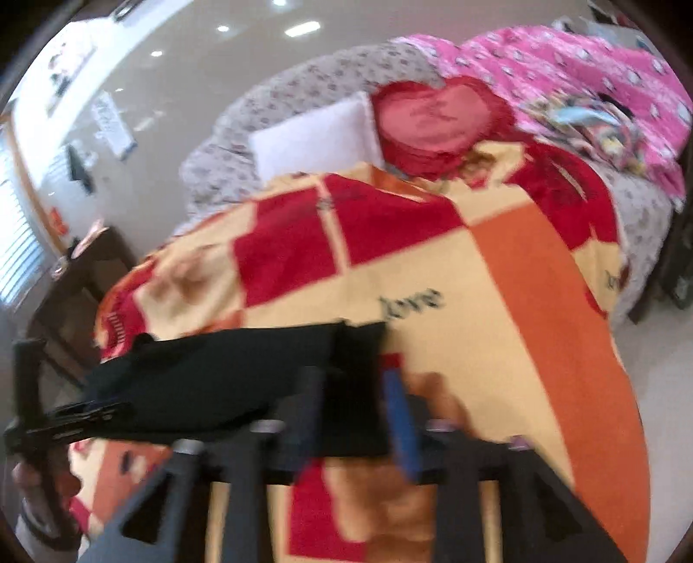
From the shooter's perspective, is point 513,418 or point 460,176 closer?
point 513,418

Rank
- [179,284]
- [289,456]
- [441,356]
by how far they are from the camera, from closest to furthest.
[289,456], [441,356], [179,284]

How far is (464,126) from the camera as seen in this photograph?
21.12 inches

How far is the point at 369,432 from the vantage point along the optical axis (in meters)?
0.16

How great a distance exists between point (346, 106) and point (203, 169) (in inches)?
23.05

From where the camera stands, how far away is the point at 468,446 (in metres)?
0.07

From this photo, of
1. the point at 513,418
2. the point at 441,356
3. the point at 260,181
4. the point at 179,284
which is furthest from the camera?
the point at 260,181

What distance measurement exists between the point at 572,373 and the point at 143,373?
0.43 metres

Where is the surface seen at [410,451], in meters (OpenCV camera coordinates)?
(0.019, 0.043, 0.071)

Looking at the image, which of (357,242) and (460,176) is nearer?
(357,242)

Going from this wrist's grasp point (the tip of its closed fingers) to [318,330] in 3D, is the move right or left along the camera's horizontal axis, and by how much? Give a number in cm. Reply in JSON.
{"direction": "left", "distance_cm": 2.3}

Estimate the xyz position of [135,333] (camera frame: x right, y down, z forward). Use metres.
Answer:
(-0.410, 0.049, 0.394)

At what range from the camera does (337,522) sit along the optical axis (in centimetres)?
12.9

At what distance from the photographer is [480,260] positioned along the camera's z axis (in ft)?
0.71

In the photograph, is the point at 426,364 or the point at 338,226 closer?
the point at 426,364

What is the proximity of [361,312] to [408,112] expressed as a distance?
699 millimetres

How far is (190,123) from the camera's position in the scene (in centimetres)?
90.2

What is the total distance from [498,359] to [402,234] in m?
0.15

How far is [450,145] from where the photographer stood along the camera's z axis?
1.868 feet

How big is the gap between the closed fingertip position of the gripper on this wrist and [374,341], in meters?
0.08

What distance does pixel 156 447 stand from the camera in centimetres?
20.8

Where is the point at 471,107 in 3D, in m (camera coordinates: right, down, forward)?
(0.341, -0.553, 0.525)

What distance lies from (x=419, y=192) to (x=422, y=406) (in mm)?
471

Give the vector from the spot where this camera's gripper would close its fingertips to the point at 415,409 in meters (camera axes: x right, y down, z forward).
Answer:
(0.023, -0.001, -0.041)

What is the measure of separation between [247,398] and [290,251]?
166 millimetres

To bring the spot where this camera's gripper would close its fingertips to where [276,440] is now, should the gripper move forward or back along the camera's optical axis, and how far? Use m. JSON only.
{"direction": "back", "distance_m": 0.055}

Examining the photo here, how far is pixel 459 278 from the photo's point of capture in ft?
0.72
